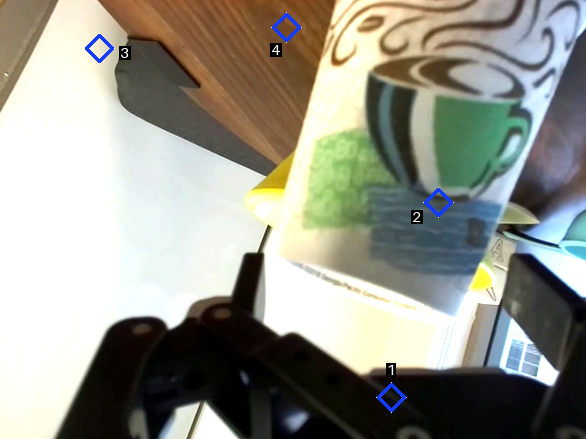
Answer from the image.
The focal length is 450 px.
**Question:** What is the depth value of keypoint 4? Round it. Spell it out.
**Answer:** Twenty-two centimetres.

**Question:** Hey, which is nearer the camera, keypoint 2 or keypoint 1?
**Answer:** Keypoint 1.

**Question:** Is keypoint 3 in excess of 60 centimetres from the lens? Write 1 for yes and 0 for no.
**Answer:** 1

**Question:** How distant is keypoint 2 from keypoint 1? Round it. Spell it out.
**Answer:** Five centimetres.

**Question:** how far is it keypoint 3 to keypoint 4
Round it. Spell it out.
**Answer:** One hundred fifty-five centimetres.

